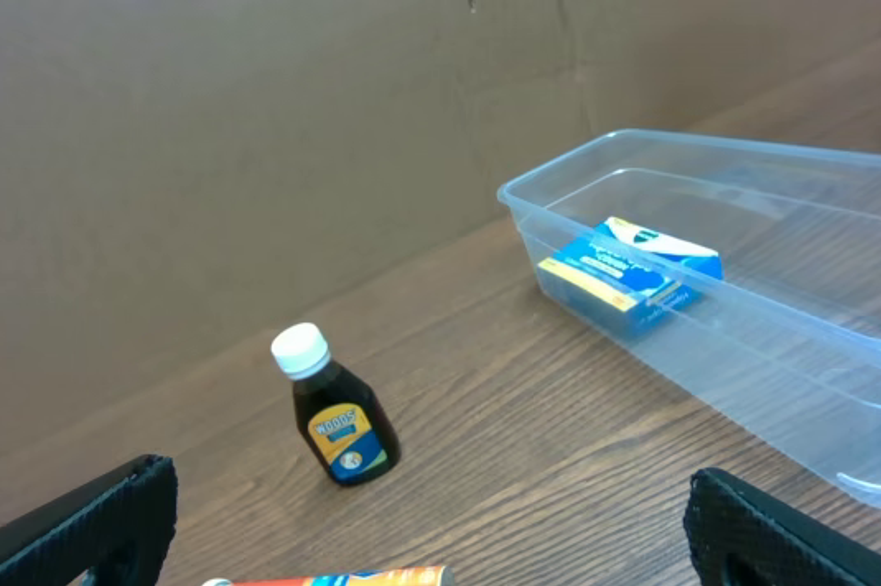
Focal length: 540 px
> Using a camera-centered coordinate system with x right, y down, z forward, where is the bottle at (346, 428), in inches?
(-2.0, 3.1, 12.8)
